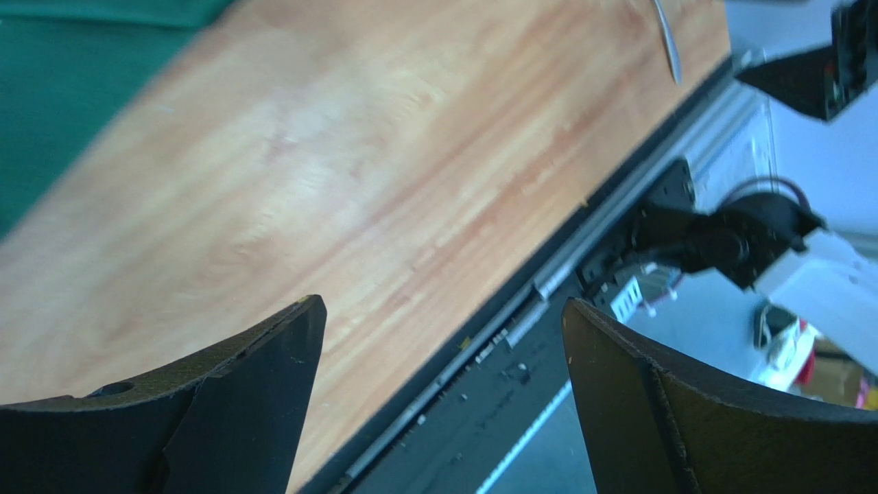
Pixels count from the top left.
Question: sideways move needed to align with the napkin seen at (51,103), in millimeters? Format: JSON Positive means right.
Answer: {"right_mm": -180}

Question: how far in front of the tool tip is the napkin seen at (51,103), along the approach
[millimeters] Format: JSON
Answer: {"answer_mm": 98}

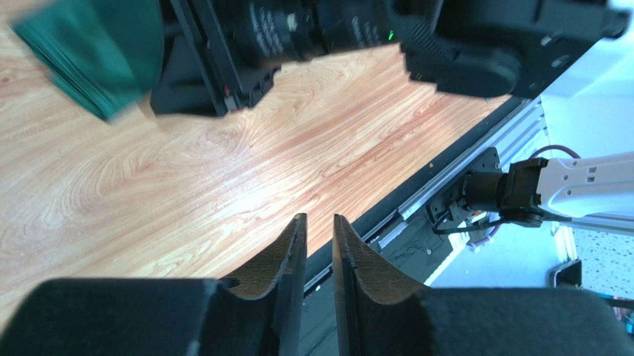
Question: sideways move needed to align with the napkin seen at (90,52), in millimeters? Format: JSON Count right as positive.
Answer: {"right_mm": -178}

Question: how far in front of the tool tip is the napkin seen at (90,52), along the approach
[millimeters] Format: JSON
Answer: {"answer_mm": 149}

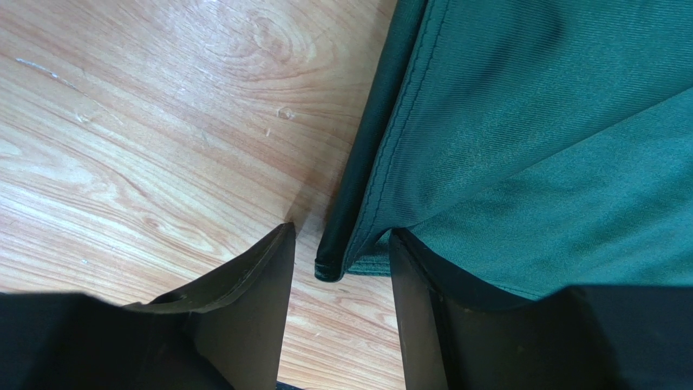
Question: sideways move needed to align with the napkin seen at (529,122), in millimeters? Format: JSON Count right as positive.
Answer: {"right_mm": 68}

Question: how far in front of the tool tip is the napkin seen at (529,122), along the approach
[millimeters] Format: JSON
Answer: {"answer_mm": 17}

